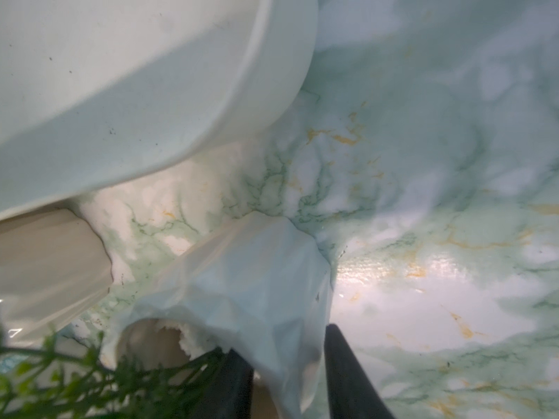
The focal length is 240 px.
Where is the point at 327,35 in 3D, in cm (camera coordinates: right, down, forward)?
(2.3, -7.8, 11.0)

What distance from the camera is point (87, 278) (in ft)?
0.630

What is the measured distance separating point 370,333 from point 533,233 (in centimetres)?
9.8

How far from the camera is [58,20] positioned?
146mm

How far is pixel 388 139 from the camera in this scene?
115 millimetres

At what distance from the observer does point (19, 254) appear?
15.9 centimetres

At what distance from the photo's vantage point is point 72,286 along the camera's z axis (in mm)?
181

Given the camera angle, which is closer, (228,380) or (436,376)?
(228,380)

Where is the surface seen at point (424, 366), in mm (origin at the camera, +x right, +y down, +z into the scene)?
(89, 90, 145)

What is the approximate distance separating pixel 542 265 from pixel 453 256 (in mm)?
37

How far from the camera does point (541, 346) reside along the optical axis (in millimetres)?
121

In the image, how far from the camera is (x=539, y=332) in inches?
4.69

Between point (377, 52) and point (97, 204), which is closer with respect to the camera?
point (377, 52)

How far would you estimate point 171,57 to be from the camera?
0.437 ft

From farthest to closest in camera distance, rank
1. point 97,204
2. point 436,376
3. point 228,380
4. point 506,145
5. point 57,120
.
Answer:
point 97,204
point 57,120
point 436,376
point 506,145
point 228,380

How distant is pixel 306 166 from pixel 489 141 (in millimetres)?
84

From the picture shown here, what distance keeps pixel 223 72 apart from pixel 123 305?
0.694 ft
